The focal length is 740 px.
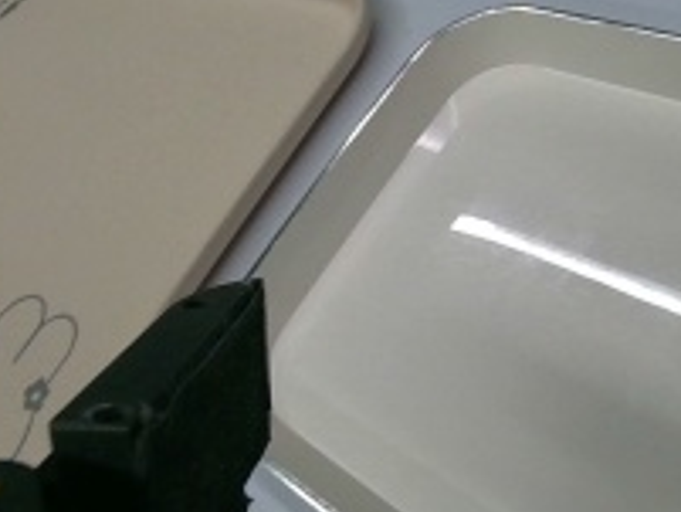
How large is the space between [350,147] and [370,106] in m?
0.034

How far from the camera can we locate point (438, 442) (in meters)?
0.187

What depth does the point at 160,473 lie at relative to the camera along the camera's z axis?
0.069m

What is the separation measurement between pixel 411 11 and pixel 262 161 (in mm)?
81

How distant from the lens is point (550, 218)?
20.2cm

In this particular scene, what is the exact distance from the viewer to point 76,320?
0.276 meters

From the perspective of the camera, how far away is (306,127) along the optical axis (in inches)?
10.24

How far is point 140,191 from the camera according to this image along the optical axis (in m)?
0.293

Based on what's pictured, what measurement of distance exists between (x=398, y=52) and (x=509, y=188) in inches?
3.16

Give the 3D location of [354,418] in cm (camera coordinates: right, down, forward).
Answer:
(0.4, 4.4, 20.2)

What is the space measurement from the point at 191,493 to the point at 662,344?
5.19 inches

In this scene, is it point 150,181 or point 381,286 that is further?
point 150,181

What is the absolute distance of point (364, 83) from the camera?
0.875ft

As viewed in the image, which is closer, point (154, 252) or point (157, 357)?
point (157, 357)

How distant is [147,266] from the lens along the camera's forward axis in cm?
27.1

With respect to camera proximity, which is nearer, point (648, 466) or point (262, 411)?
point (262, 411)

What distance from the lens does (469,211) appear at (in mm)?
217

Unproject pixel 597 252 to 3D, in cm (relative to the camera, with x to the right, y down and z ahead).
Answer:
(6.9, -0.1, 19.0)

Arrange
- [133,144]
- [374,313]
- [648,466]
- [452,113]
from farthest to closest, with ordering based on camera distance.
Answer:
[133,144]
[452,113]
[374,313]
[648,466]

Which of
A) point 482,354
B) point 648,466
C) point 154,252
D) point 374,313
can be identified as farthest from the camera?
point 154,252

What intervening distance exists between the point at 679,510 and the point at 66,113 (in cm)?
30.0

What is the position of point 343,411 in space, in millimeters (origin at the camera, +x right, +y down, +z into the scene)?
(2, 43, 205)

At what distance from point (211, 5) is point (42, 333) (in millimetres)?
156
